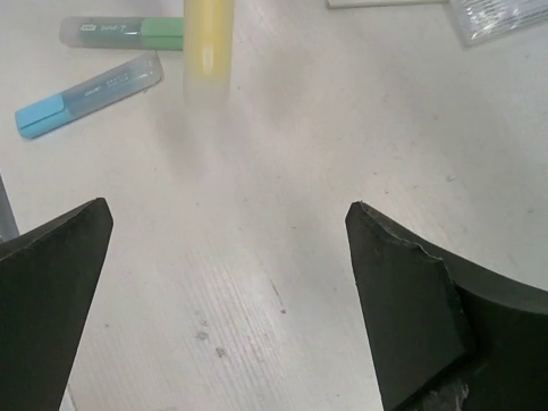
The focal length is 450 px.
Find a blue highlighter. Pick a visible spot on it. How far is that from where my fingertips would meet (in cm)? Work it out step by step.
Where the fingertips would meet: pixel (227, 213), depth ~ 14.9 cm
Blue highlighter: pixel (138, 74), depth ~ 32.6 cm
Forward = object depth - fingertip depth = 32.6 - 14.9 = 17.7 cm
Right of the fingertips ~ -7.3 cm
Down from the fingertips ~ -8.2 cm
Total distance = sqrt(forward**2 + right**2 + down**2) = sqrt(17.7**2 + (-7.3)**2 + (-8.2)**2) = 20.8 cm
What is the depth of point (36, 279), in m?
0.100
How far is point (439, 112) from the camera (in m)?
0.282
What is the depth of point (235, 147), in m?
0.308
